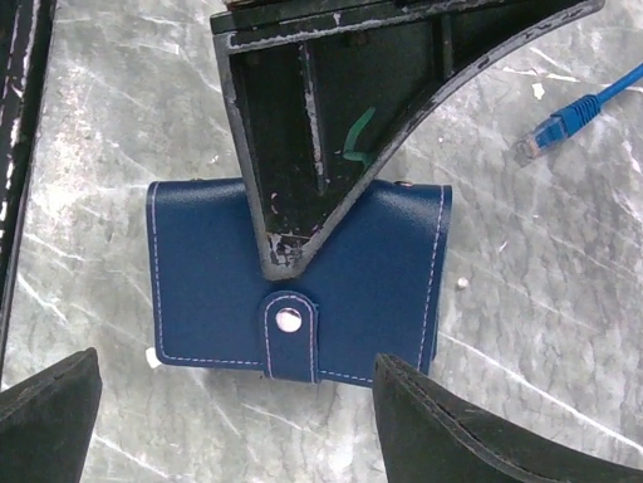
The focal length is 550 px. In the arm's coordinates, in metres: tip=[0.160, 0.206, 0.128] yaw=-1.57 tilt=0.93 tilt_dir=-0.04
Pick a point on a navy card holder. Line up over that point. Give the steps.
Navy card holder: pixel (304, 330)
Spot straight below the gripper: (229, 357)
Error right in the picture ≈ 0.026 m
Error up in the picture ≈ 0.011 m
Picture right, in the arm's axes = (cos(yaw), sin(yaw)) = (cos(-1.57), sin(-1.57)) = (0.001, -1.000)
Picture up, in the arm's axes = (-sin(yaw), cos(yaw)) = (1.000, 0.001)
Move = error right × picture right + error up × picture up = 0.026 × (0.001, -1.000) + 0.011 × (1.000, 0.001) = (0.011, -0.026) m
Goal = tip + move = (0.160, 0.206) + (0.011, -0.026) = (0.171, 0.180) m
Distance to move = √(0.011² + (-0.026)²) = 0.028 m
Lined up before the move (within 0.02 m)? 0.028 ≥ 0.02, so no
